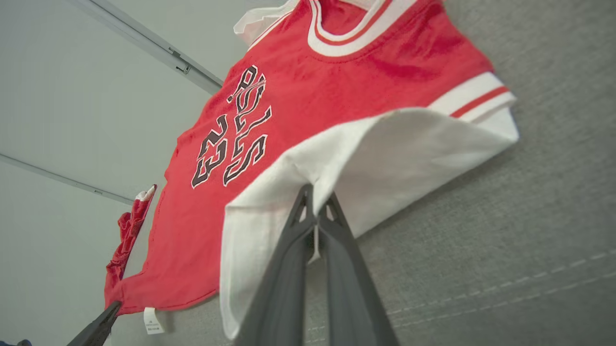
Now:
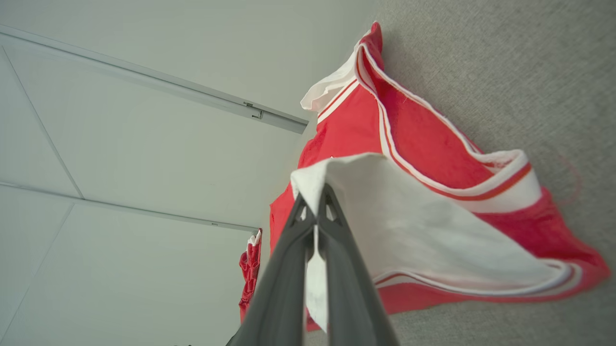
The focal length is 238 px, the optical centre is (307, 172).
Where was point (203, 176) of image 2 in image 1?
[97, 125]
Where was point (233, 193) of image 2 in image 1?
[132, 157]
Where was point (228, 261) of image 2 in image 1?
[105, 239]
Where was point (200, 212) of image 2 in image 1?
[81, 172]
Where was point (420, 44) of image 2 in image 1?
out of view
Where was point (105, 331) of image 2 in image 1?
out of view
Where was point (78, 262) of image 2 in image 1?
out of view
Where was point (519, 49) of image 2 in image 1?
out of view
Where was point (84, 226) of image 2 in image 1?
out of view
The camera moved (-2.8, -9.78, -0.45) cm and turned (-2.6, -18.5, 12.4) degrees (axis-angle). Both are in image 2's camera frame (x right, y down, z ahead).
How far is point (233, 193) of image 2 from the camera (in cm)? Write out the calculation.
In image 1: (132, 157)
Lens distortion: small
Without the rotation = (132, 157) rotated by (2.6, 18.5, -12.4) degrees = (230, 174)
Parallax in y = 174 − 193 = -19 px
Pixels from centre = 174 − 172 = 2 px
Depth = (focal length × move down − pixels from centre × move ahead) / parallax = (238 × (-9.78) − 2 × (-0.45)) / (-19) = (-2327.64 − (-0.9)) / (-19) = -2326.74 / (-19) = 122.5 cm
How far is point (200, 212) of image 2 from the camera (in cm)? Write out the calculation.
In image 1: (81, 172)
Lens distortion: too large to triangulate
Estimated depth ≈ 133.9 cm
